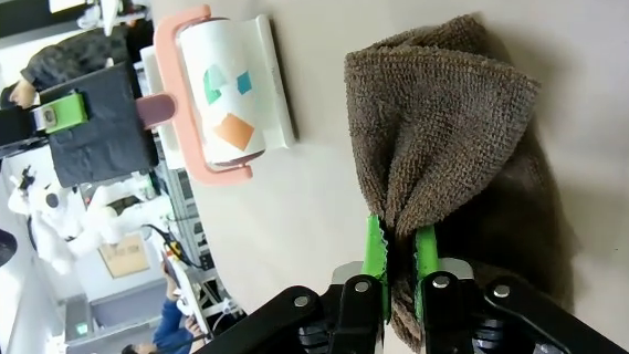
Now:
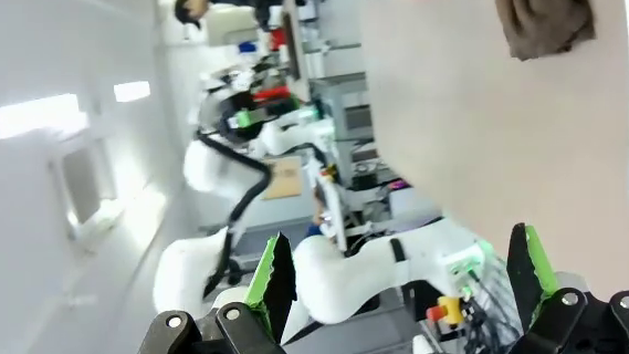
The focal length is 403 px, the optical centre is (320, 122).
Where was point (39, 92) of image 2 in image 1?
out of view
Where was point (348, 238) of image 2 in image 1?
[208, 318]
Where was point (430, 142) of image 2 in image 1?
hidden
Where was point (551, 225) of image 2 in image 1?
out of view
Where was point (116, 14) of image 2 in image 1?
out of view
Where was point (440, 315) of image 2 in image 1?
out of view
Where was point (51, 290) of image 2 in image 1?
out of view
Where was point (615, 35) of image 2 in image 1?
out of view
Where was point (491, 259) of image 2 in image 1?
out of view
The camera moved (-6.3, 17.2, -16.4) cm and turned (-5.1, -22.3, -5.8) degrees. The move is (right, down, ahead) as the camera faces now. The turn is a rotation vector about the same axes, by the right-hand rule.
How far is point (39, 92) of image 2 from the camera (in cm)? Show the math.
Same point in image 1: out of view, so can't triangulate
Estimated depth ≈ 224.4 cm
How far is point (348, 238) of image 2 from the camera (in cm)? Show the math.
Same point in image 1: (208, 318)
Lens distortion: too large to triangulate
Estimated depth ≈ 234.1 cm
